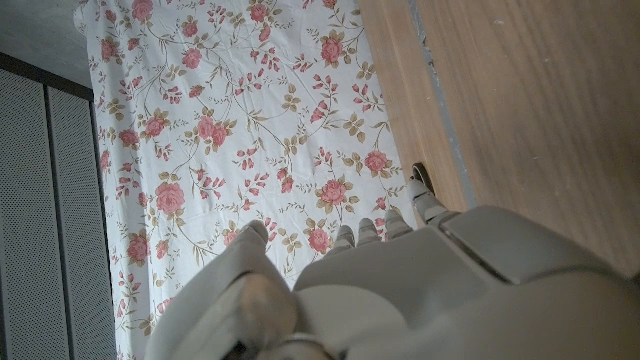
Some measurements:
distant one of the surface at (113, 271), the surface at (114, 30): surface at (114, 30)
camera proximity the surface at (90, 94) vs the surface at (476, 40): surface at (476, 40)
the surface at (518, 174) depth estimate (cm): 16.0
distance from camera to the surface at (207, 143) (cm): 61.5
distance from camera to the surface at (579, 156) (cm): 11.5
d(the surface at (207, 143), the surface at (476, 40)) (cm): 61.2
